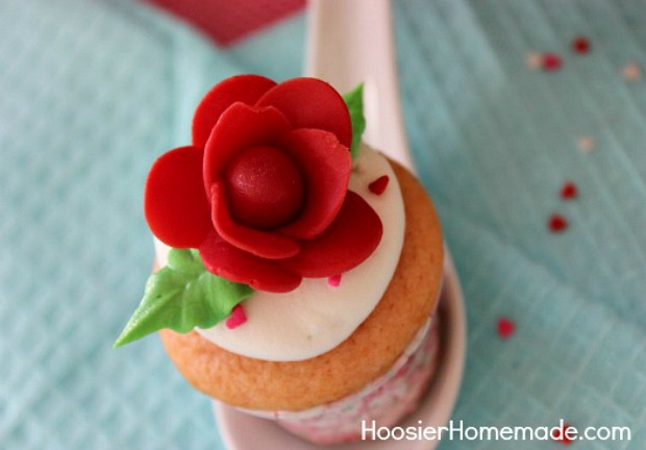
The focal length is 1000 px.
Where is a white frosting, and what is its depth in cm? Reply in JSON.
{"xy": [316, 297], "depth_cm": 16.0}
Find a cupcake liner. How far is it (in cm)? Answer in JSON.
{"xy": [370, 397], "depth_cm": 17.5}
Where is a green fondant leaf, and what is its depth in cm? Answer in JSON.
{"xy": [182, 298], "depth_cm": 15.6}
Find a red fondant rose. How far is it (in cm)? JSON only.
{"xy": [265, 185], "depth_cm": 14.6}
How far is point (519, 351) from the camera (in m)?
0.20
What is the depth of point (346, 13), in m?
0.24
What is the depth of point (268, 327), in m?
0.16
